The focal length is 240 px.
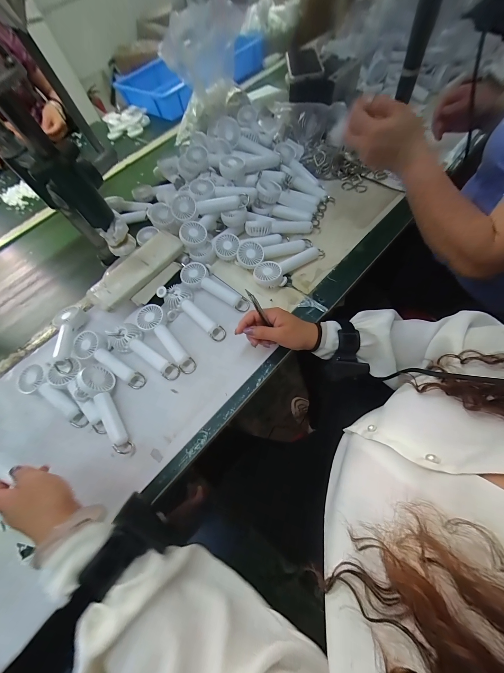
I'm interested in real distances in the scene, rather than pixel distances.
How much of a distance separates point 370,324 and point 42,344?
65.0 centimetres

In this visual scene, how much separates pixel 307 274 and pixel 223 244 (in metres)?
0.19

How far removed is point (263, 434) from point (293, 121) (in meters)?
1.09

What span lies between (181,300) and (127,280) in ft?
0.40

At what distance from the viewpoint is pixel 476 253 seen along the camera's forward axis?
1.225 feet

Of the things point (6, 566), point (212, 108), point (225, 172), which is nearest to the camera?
point (6, 566)

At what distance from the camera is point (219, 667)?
0.21m

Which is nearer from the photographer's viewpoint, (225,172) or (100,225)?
(100,225)

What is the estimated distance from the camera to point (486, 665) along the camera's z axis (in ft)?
0.30

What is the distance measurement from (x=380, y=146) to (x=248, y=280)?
311 mm

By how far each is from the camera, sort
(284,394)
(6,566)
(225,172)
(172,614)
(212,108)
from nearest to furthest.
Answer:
(172,614) < (6,566) < (225,172) < (212,108) < (284,394)

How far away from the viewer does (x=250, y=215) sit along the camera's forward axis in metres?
0.56

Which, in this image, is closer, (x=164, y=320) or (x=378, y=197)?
(x=164, y=320)

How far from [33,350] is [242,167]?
0.60 meters

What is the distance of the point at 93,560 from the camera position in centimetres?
24.1

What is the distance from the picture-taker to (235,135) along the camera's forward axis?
22.44 inches

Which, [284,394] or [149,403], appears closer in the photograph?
[149,403]

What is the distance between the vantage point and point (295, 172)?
0.58 m

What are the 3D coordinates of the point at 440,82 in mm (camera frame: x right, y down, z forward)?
(553, -746, 697)

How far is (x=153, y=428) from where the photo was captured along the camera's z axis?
404 millimetres

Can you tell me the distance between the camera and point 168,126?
977 mm

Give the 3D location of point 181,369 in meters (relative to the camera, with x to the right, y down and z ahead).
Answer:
(-0.129, 0.061, 0.436)

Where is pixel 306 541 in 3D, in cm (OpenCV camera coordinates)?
(9.7, 36.3, 42.1)
